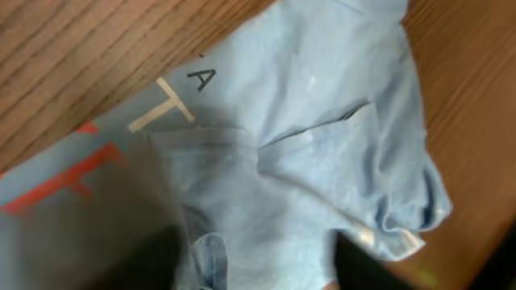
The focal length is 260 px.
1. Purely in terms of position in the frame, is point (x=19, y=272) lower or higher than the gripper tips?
In the frame, point (x=19, y=272) appears lower than the gripper tips.
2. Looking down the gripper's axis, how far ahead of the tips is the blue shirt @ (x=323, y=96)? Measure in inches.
Around 3.8 in to go.
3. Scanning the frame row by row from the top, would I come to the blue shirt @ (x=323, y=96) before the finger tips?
Yes.
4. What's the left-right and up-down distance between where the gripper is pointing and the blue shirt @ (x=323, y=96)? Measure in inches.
Move 1.7 in right and 1.0 in up.
